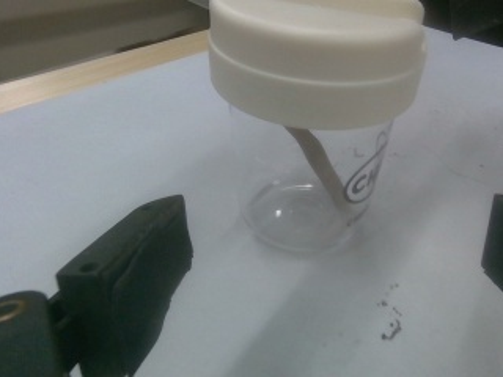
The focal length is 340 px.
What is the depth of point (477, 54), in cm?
41.7
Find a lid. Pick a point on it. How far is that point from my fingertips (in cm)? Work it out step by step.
Where the fingertips would meet: pixel (331, 211), depth ≈ 11.4 cm
Lid: pixel (316, 60), depth ≈ 10.3 cm
Forward = object depth - fingertip depth = 10.3 - 11.4 = -1.1 cm
Right of the fingertips ≈ -0.5 cm
Down from the fingertips ≈ -4.6 cm
Distance = √(forward² + right² + down²) = √((-1.1)² + (-0.5)² + (-4.6)²) = 4.8 cm
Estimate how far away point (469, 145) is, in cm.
27.0
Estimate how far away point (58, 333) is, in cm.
5.2
